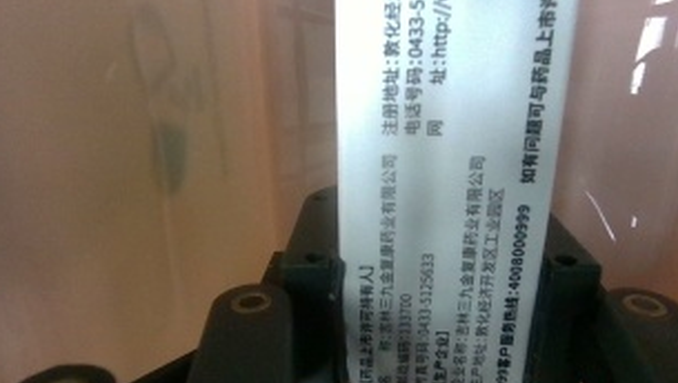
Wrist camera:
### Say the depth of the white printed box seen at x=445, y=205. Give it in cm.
about 7.0 cm

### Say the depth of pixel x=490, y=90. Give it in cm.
about 6.4 cm

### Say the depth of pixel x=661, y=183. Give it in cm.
about 15.4 cm

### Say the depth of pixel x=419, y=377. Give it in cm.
about 7.9 cm

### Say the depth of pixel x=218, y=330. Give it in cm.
about 6.7 cm

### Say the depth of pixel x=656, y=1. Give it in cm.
about 13.6 cm

